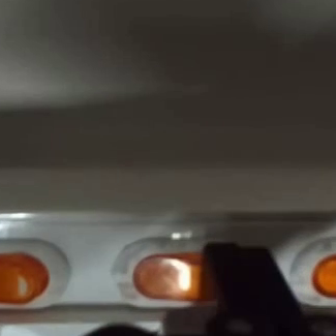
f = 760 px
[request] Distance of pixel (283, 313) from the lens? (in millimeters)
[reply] Approximately 136 millimeters
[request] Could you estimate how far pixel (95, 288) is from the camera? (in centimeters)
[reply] Approximately 17.6 centimeters
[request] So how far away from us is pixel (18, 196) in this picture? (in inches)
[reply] Approximately 7.0 inches
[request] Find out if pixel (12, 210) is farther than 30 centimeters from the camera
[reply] No
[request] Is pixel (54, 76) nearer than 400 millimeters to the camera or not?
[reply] Yes
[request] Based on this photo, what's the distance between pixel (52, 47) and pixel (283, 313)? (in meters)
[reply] Approximately 0.092 meters
